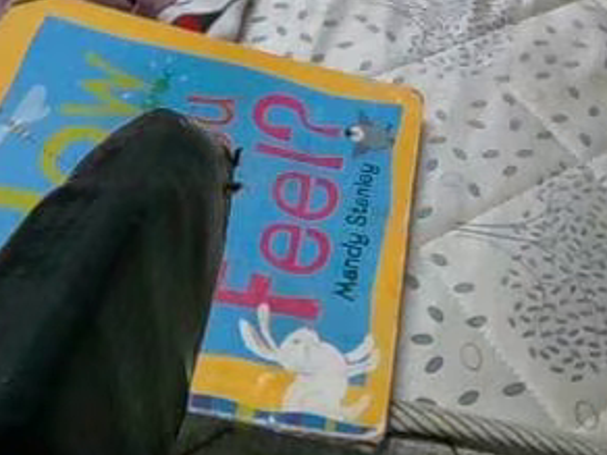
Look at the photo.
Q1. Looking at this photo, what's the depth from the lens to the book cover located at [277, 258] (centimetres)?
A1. about 34.6 centimetres

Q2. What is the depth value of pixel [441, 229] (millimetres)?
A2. about 378 millimetres

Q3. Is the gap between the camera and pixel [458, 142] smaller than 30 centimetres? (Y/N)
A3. N

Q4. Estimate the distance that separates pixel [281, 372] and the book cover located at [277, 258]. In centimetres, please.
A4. about 4.8 centimetres

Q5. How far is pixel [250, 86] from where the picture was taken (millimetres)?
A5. about 393 millimetres

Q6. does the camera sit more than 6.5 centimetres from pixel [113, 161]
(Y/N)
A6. Y

